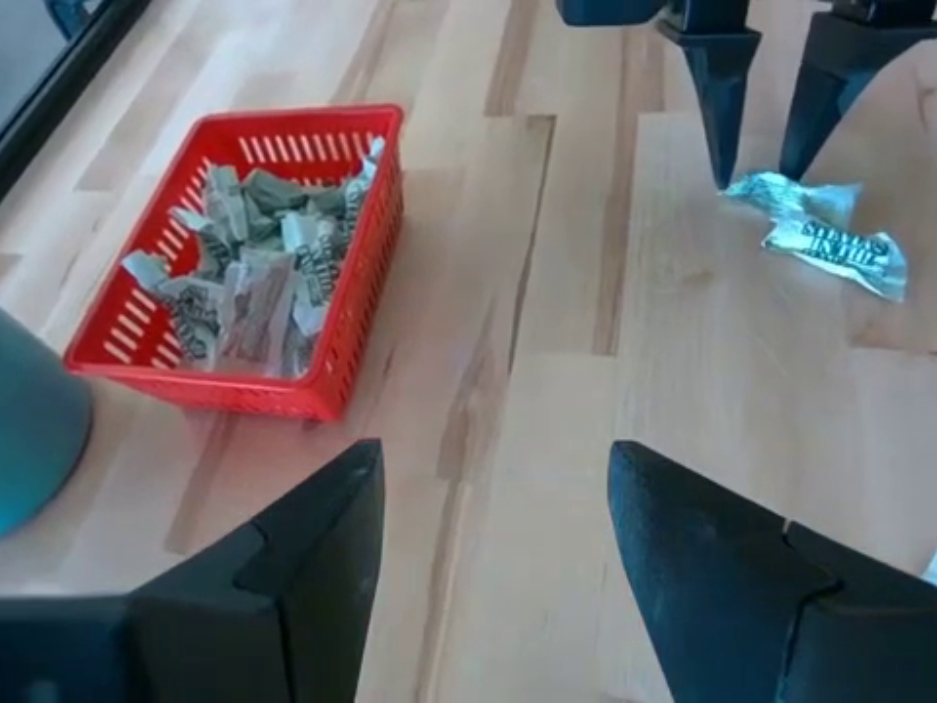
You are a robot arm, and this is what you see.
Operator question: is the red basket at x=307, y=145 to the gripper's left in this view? Yep.
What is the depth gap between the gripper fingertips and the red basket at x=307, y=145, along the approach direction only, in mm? 237 millimeters.
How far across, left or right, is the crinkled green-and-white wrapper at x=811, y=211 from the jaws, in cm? Right by 14.9 centimeters.
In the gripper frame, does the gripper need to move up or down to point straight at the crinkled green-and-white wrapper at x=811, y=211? Up.
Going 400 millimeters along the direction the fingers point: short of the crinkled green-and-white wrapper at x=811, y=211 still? Nope.
